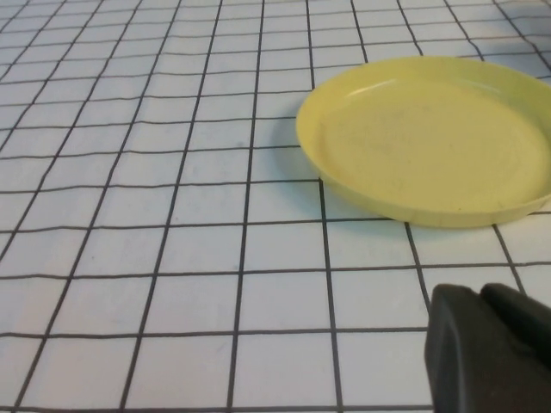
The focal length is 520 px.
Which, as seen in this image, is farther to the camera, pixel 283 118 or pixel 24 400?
pixel 283 118

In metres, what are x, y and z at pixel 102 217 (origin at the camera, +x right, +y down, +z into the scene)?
(-0.111, 0.002, 0.342)

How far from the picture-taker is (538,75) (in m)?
0.425

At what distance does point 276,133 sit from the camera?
0.396 metres

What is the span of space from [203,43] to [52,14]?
233 mm

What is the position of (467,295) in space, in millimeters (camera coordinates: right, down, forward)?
(39, 16, 104)

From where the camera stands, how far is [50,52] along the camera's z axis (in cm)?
54.8

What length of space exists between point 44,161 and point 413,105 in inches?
11.20

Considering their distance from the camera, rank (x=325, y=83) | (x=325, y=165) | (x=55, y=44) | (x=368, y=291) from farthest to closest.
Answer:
1. (x=55, y=44)
2. (x=325, y=83)
3. (x=325, y=165)
4. (x=368, y=291)

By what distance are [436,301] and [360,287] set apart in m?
0.178

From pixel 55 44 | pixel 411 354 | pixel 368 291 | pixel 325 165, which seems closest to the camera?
pixel 411 354

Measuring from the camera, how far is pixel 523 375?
7.8 centimetres

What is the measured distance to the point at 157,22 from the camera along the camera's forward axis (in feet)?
1.905

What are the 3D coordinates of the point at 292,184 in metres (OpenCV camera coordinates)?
(0.014, -0.020, 0.349)

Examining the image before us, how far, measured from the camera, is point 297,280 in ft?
0.941

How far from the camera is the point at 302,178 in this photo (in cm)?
35.3

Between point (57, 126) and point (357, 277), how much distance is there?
0.948 ft

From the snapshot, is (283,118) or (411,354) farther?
(283,118)

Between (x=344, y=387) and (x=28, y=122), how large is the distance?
35.0cm

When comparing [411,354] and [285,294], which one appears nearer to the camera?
[411,354]

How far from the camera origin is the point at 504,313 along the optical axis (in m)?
0.096

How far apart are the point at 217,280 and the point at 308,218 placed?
0.071 meters

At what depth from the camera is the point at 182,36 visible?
0.546m
